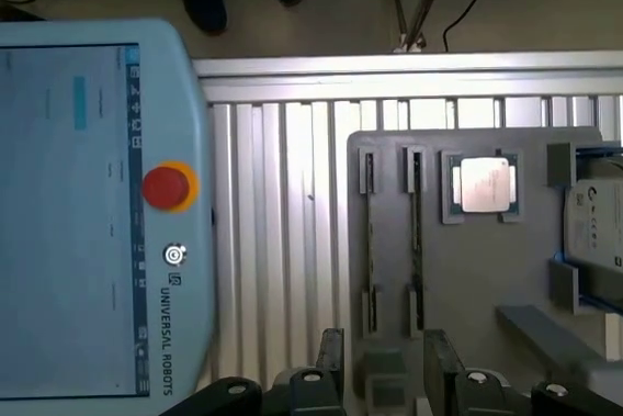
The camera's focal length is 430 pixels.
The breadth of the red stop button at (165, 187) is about 1 in.
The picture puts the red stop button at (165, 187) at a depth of 12 in.
